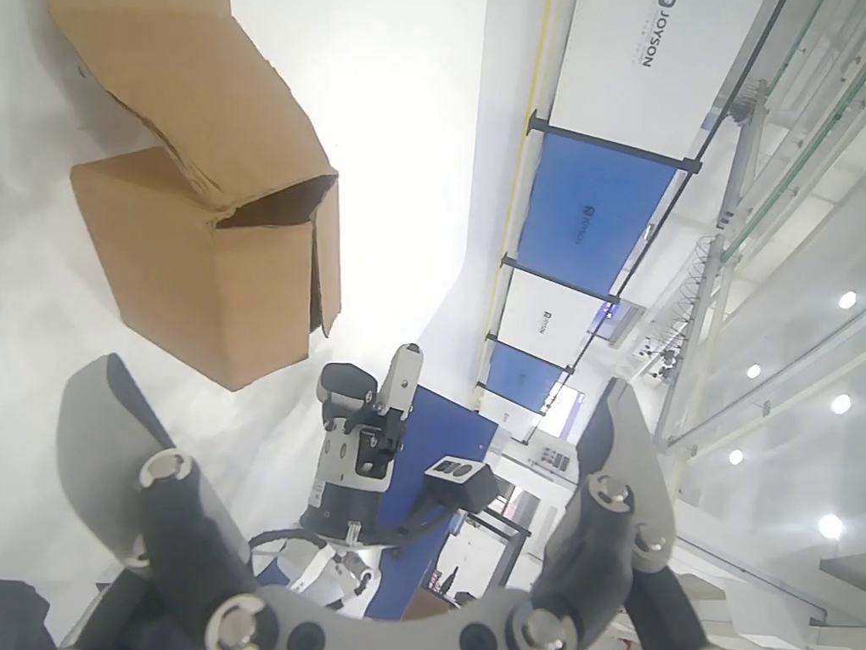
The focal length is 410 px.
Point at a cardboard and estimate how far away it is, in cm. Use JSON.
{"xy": [215, 229], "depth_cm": 13.9}
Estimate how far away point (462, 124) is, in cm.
47.7
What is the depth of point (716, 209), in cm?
530.3
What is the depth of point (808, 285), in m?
4.53
